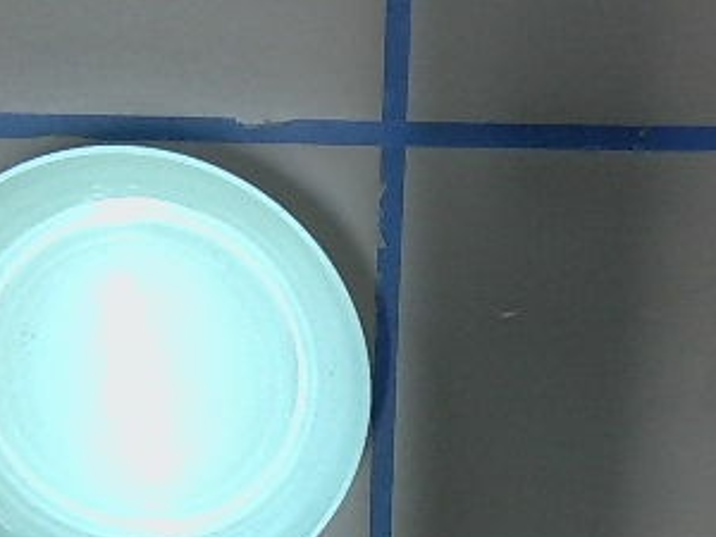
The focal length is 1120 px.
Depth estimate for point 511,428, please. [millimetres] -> 477mm
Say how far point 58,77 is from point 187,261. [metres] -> 0.088m
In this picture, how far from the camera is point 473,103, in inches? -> 17.8in
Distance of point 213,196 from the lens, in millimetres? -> 443mm
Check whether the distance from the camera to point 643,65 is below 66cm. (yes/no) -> yes
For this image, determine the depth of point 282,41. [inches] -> 17.6in
